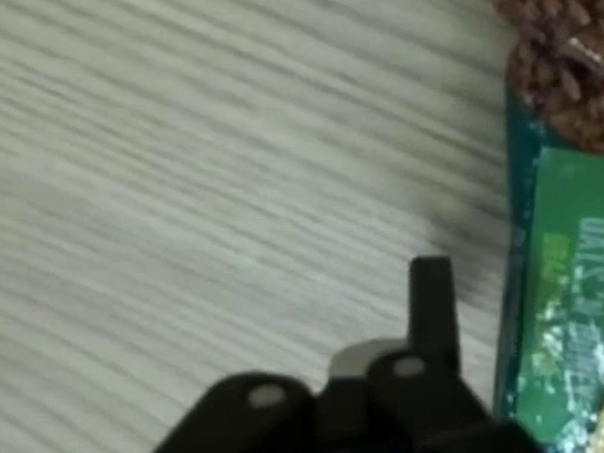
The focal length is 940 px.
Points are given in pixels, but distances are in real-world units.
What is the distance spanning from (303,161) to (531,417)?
6.4cm

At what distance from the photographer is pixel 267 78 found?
0.172 meters

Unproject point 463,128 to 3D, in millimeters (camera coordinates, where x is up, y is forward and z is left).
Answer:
(17, 166, -29)

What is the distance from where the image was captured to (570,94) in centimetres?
13.3

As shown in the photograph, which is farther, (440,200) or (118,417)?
(118,417)

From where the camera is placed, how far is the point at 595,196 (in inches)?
5.29

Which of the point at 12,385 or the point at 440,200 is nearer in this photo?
the point at 440,200

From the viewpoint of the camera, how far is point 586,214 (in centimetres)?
13.5

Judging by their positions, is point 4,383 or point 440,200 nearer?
point 440,200

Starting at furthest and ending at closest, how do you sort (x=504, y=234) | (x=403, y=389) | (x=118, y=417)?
(x=118, y=417) → (x=504, y=234) → (x=403, y=389)

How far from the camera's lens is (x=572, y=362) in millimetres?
139

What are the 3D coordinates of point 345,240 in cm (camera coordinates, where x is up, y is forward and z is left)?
(-0.3, 17.9, -0.9)

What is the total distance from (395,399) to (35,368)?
110 mm

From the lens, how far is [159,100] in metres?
0.179

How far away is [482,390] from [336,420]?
0.066 meters

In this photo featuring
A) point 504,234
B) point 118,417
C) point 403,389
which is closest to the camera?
point 403,389

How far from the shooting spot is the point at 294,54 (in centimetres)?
16.9

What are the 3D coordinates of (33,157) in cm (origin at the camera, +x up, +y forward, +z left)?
(1.3, 18.9, 5.1)

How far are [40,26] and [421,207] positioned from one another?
7.7 cm

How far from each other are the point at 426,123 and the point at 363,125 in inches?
0.45

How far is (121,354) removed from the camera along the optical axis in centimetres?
19.9

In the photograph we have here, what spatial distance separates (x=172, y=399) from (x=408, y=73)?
85 mm

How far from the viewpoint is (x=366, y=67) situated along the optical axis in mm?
167
